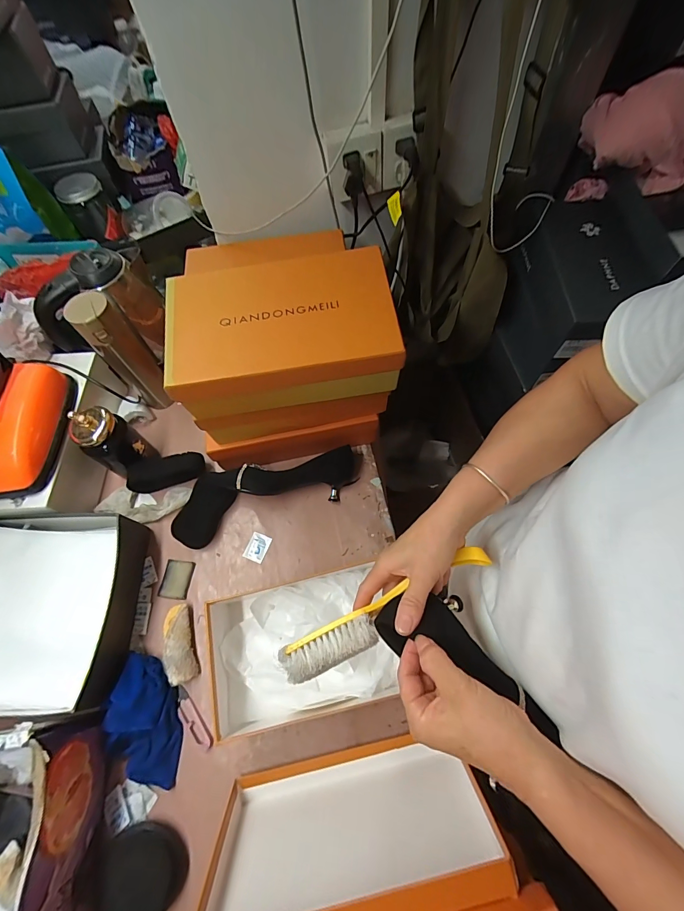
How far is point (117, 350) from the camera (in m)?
0.633
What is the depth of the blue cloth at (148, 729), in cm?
50.7
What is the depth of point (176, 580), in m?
0.608
